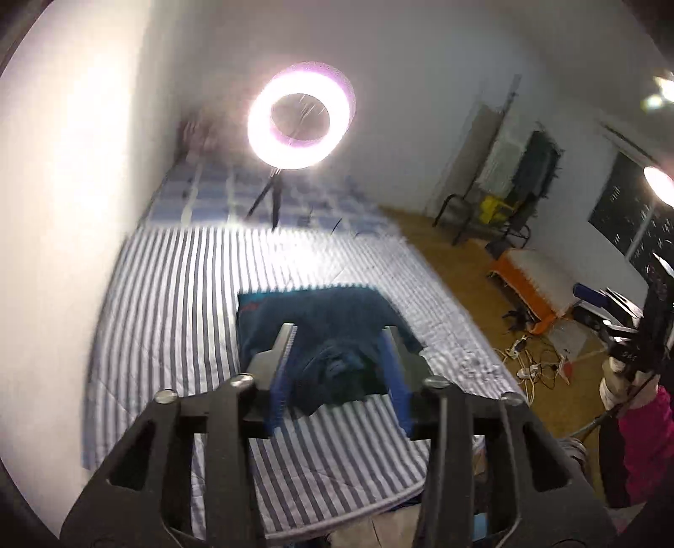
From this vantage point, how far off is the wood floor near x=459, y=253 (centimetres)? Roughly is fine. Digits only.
221
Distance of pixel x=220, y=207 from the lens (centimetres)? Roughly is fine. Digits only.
80
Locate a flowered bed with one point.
not in view
